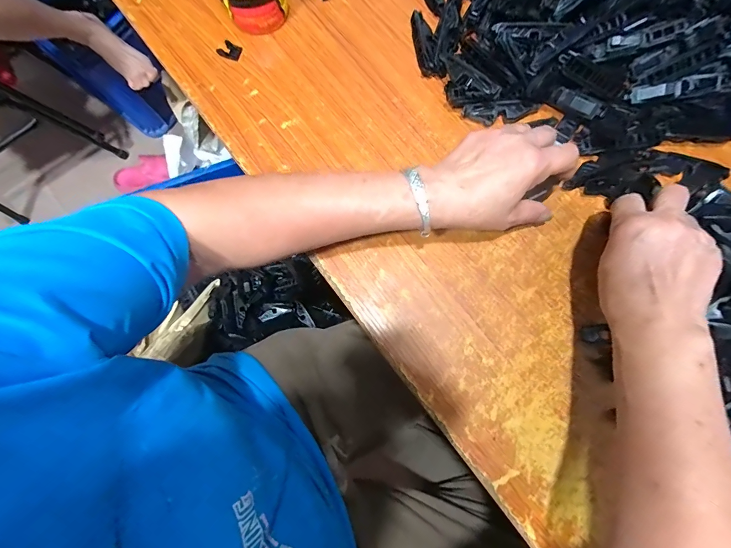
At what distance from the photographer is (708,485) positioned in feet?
0.638

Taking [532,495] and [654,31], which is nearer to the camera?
[532,495]

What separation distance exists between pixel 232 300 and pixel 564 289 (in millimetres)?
581

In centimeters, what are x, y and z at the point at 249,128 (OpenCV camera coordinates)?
(-13.0, -16.3, 38.4)

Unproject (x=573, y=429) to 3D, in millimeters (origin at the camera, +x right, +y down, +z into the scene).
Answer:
(190, 142, 314)

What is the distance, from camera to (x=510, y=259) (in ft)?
1.138

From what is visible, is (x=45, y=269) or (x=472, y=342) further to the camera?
(x=472, y=342)

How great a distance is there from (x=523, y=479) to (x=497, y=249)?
21.3cm

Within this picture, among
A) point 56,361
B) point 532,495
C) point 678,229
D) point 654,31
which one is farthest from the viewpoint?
point 654,31

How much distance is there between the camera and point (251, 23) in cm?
39.4

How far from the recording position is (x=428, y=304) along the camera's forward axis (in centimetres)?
34.0

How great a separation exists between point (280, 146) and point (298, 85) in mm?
77

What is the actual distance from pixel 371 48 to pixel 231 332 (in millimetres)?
538

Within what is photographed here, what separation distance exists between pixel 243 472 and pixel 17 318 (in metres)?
0.184

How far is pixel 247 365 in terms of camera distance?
423 millimetres

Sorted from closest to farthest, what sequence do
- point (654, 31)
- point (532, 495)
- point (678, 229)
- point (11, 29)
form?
point (678, 229) → point (532, 495) → point (654, 31) → point (11, 29)

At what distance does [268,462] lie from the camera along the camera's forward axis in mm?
300

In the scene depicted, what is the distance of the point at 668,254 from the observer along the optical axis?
25.3 centimetres

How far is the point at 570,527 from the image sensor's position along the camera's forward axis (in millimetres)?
296

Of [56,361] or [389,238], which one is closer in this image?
[56,361]

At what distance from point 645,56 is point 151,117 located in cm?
116.9

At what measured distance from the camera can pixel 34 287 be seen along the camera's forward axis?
0.163 meters

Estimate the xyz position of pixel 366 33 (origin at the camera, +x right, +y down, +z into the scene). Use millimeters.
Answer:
(1, -289, 412)
